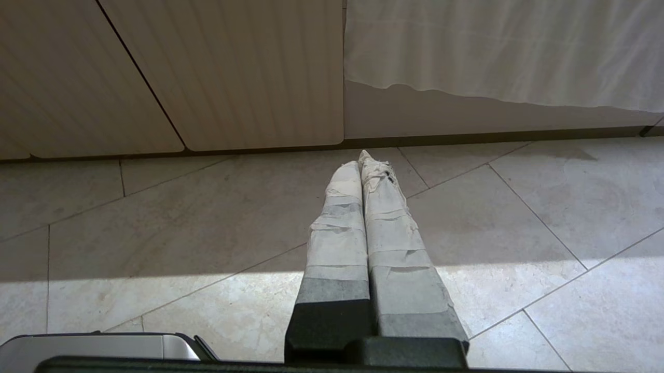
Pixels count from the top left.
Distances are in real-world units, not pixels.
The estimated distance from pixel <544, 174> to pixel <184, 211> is 96 cm.
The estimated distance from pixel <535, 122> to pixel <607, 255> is 36 cm.
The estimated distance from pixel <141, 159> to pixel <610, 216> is 126 cm.
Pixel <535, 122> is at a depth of 88 cm.
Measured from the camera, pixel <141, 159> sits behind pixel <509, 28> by 32 cm.
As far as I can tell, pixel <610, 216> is 81 cm from the camera.
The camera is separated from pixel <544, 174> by 89 cm.
